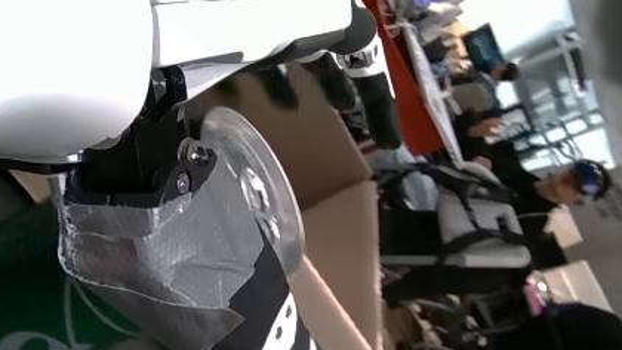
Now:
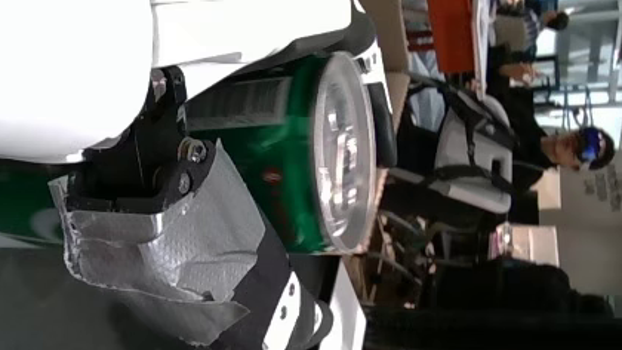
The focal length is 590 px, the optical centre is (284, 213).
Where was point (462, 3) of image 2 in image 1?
[411, 92]
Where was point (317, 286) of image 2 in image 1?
out of view
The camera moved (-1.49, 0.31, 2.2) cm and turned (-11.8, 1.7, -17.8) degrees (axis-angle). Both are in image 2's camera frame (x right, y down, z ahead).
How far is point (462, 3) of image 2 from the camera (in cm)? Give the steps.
Same point in image 1: (411, 92)
Lens distortion: small
With the camera's turn undone = (411, 92) rotated by (11.8, -1.7, 17.8) degrees = (452, 7)
Shift in x = 452 - 462 = -10 px
Pixels from centre = 452 - 284 = 168 px
Depth = (focal length * move right - pixels from centre * move ahead) / shift = (590 * (-1.49) - 168 * 2.2) / (-10) = (-879.1 - 369.6) / (-10) = -1248.7 / (-10) = 124.9 cm
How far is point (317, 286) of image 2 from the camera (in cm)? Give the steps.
Same point in image 1: out of view, so can't triangulate
Depth by eye: about 53.9 cm
